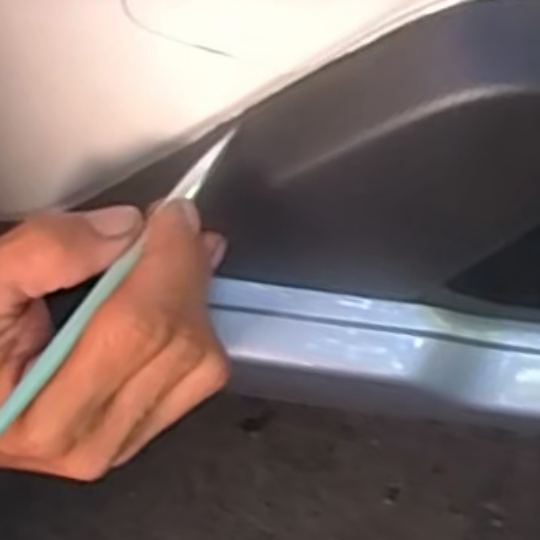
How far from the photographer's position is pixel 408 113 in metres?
0.297

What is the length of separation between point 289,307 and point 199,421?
0.404 m

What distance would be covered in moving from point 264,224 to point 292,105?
4.9 centimetres

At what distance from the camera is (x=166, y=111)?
0.332 metres

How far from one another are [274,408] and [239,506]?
9.4 centimetres

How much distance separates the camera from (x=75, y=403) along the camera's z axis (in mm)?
282

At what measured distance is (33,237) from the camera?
0.940ft

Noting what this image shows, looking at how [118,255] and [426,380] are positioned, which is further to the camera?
[426,380]

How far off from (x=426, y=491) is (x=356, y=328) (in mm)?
419

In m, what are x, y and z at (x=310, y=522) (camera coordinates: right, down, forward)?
(0.029, 0.187, 0.733)

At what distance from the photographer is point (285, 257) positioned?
14.45 inches

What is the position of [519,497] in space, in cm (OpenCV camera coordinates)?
(18.7, 17.5, 78.3)

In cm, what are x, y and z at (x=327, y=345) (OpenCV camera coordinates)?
(2.1, 2.9, 38.7)

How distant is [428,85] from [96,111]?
0.115 meters

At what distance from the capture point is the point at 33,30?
1.072ft

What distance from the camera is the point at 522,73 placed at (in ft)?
0.934

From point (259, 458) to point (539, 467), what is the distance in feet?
0.726

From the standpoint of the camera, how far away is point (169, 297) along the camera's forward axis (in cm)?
28.4

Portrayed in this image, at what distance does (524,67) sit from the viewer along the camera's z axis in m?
0.285
